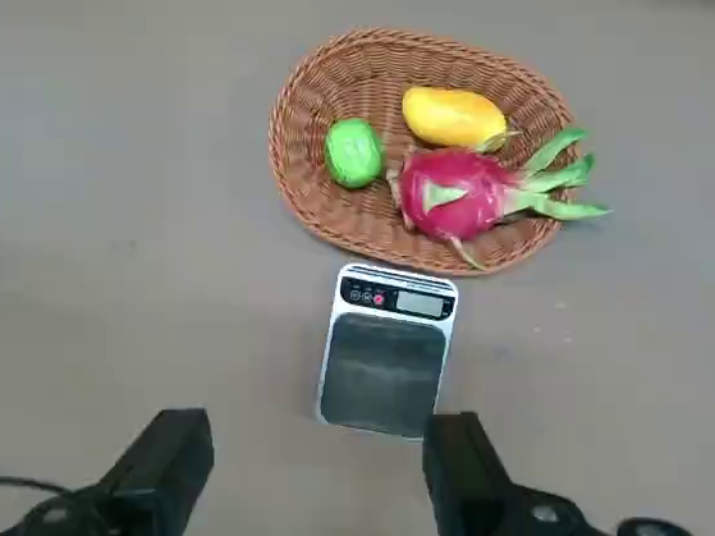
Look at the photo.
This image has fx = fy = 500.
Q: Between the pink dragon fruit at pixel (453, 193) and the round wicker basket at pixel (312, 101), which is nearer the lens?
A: the pink dragon fruit
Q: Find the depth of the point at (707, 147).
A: approximately 59.4cm
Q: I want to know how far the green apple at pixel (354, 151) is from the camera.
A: approximately 52.5cm
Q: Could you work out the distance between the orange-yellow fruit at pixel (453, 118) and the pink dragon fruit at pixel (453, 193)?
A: approximately 10.9cm
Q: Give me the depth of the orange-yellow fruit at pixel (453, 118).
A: approximately 53.5cm
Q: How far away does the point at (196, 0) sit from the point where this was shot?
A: approximately 59.6cm
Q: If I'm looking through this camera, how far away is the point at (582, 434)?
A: approximately 62.9cm
